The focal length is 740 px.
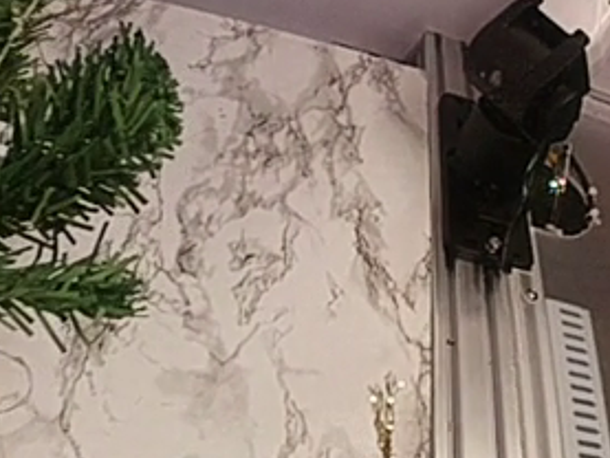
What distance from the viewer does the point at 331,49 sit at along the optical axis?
0.68 m

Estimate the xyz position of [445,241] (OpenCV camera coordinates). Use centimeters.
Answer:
(10.2, 0.9, 53.3)

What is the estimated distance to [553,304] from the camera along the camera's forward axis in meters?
0.52

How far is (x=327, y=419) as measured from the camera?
0.41 m

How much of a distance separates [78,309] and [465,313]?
0.33m

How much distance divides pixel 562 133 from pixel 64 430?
0.38 meters

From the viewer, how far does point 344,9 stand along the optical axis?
0.74m

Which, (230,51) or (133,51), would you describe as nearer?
(133,51)

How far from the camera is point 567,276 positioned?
54.6 cm

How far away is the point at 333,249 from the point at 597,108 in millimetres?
401

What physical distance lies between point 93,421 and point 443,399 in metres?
0.21

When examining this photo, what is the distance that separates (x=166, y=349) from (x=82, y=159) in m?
0.21

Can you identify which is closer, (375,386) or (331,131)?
(375,386)

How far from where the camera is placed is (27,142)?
26.4 centimetres

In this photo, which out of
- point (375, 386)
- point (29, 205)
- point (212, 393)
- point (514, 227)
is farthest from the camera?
point (514, 227)

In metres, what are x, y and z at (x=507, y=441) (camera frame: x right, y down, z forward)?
(0.123, 0.129, 0.429)

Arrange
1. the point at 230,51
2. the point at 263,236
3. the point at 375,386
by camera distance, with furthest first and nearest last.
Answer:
1. the point at 230,51
2. the point at 263,236
3. the point at 375,386

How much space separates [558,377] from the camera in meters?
0.47

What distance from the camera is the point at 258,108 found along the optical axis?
23.06 inches

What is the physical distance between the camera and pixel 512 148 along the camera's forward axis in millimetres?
530

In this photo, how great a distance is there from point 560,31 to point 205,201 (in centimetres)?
27.2

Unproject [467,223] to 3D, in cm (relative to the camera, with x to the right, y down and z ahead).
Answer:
(12.1, -0.4, 54.4)

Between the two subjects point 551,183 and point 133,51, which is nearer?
point 133,51
